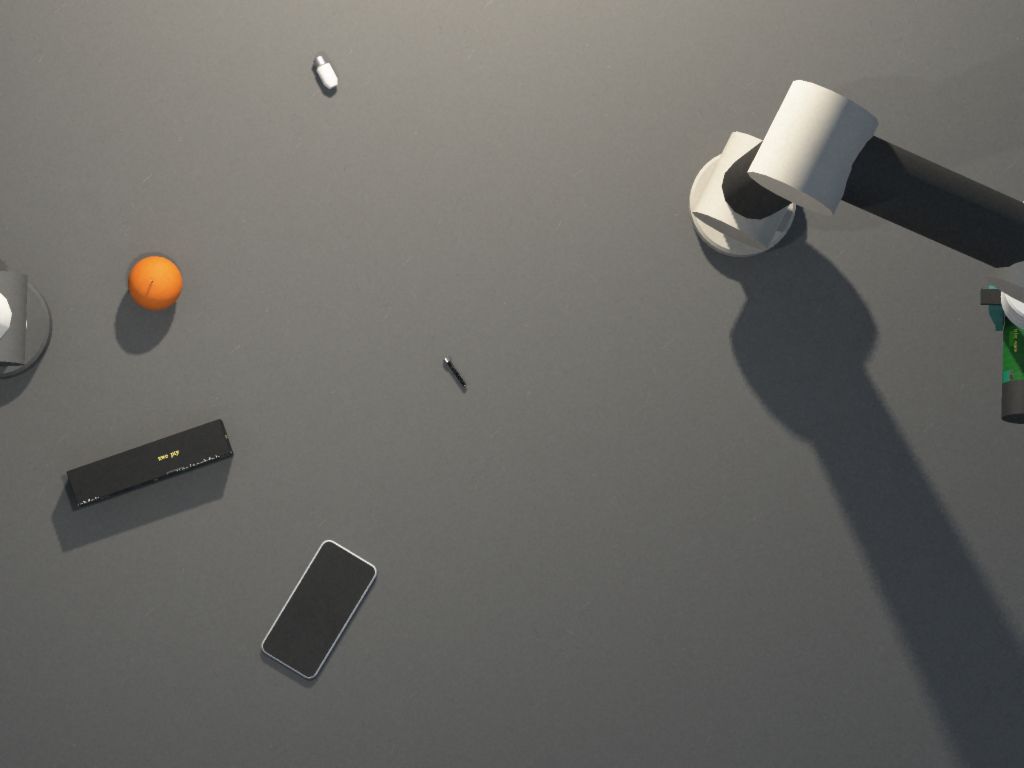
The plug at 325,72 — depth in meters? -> about 3.96 metres
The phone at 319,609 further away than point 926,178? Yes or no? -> yes
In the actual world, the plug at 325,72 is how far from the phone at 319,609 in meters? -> about 0.66 metres
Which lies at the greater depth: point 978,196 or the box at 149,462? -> the box at 149,462
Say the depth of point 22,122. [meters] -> about 3.98 metres
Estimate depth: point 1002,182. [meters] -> about 3.97 metres
